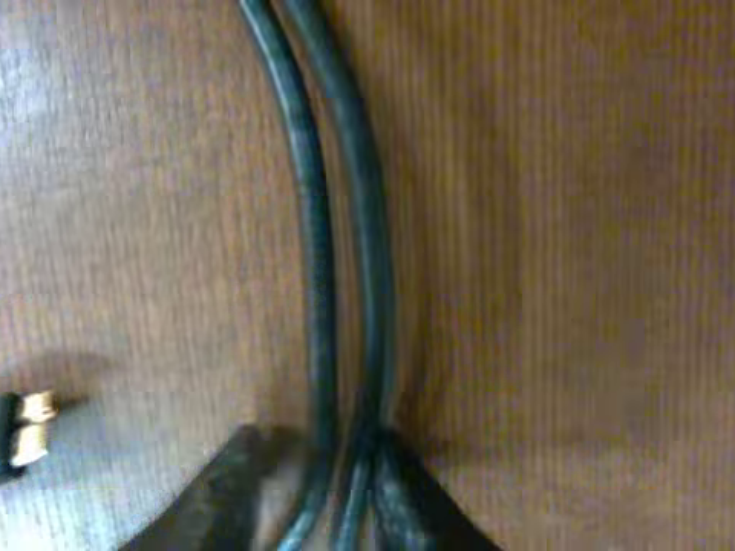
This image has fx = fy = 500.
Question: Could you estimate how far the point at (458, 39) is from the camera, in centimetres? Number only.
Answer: 9.2

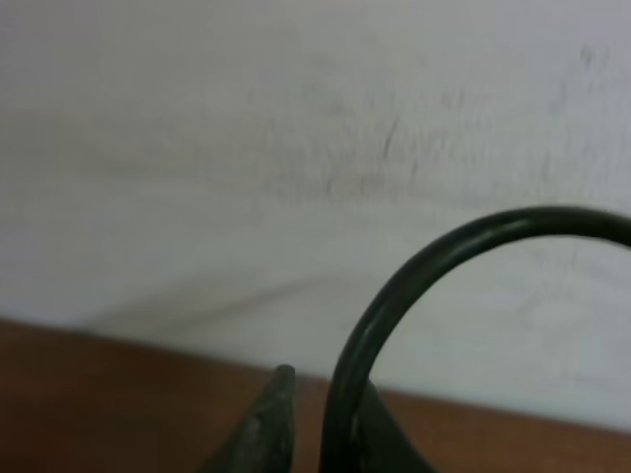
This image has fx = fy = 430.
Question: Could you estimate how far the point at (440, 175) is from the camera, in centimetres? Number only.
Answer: 18.9

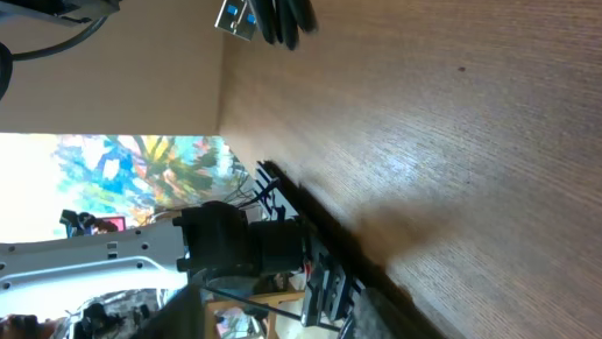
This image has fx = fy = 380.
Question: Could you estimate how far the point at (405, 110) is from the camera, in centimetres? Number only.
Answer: 33.6

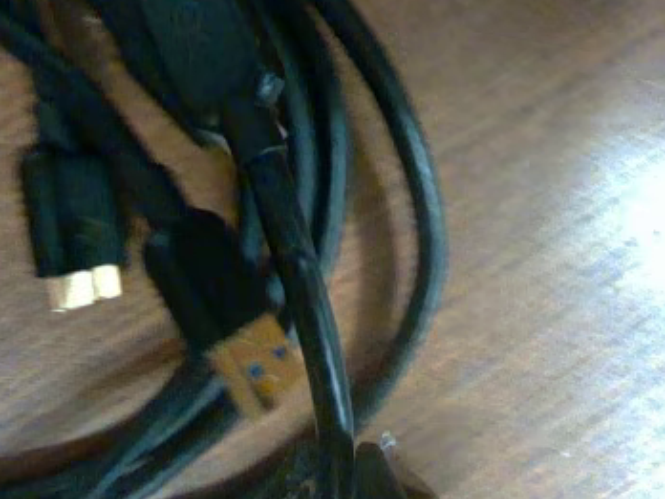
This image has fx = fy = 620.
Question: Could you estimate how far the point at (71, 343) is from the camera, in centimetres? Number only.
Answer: 11.9

